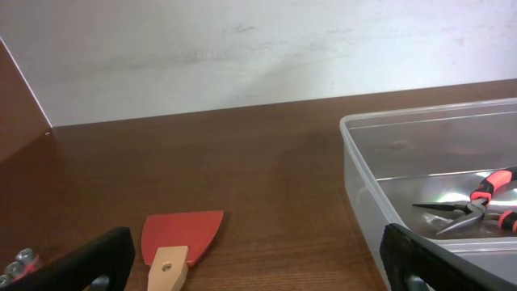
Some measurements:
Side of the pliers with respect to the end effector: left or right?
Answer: Right.
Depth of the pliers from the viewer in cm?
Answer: Approx. 28.0 centimeters.
